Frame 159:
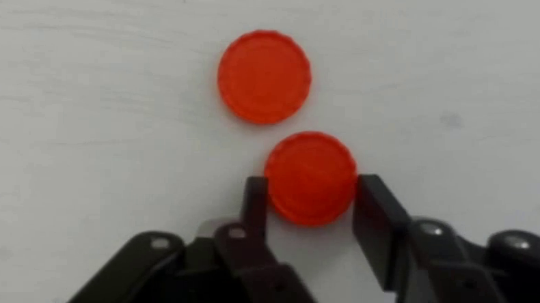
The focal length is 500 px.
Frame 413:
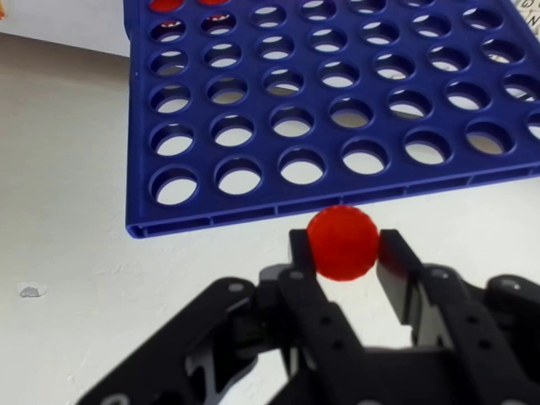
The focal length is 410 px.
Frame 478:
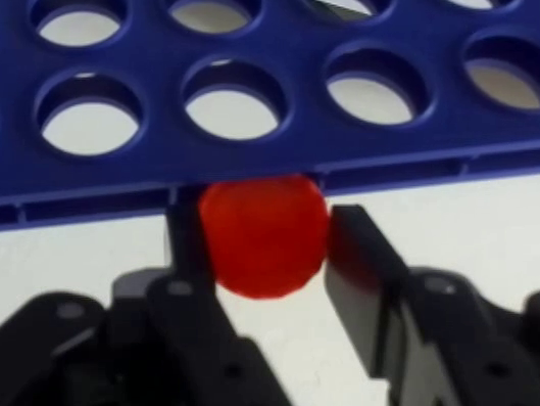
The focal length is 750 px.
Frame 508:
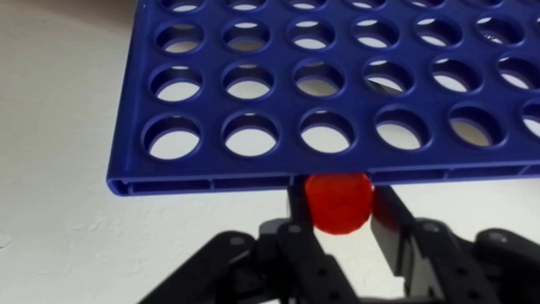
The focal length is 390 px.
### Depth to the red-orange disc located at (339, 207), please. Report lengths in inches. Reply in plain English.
I'd estimate 6.1 inches.

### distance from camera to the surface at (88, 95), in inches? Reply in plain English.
Somewhere near 13.8 inches.

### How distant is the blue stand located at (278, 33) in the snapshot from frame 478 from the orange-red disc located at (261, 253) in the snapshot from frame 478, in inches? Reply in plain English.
About 2.2 inches, straight-line.

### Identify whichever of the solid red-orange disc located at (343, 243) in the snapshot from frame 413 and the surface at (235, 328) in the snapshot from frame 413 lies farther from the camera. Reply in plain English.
Farther: the solid red-orange disc located at (343, 243) in the snapshot from frame 413

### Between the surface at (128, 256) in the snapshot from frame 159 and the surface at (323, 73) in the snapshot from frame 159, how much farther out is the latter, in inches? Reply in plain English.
That's about 2.4 inches.

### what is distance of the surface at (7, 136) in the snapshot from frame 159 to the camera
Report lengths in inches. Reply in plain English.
Somewhere near 6.3 inches.

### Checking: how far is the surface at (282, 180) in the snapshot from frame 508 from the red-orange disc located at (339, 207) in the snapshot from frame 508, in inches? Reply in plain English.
Roughly 1.0 inches.

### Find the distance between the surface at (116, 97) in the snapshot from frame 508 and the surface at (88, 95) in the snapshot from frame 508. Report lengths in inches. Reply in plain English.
0.9 inches or so.

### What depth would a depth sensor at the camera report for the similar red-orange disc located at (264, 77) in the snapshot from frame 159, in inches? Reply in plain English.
6.6 inches or so.

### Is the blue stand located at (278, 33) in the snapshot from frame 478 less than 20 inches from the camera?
Yes.

